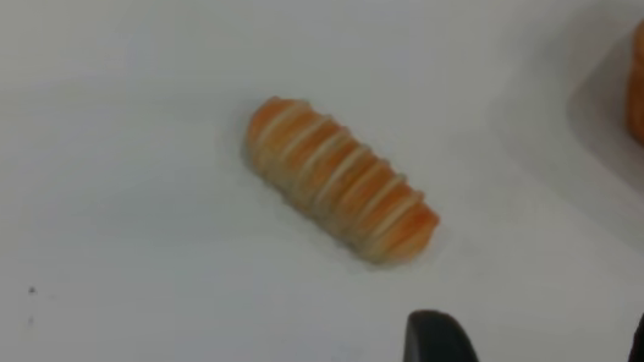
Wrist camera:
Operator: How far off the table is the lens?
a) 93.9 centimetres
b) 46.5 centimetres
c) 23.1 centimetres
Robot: b)
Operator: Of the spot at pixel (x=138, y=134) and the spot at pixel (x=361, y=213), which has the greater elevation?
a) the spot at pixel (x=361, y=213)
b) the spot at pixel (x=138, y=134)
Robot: a)
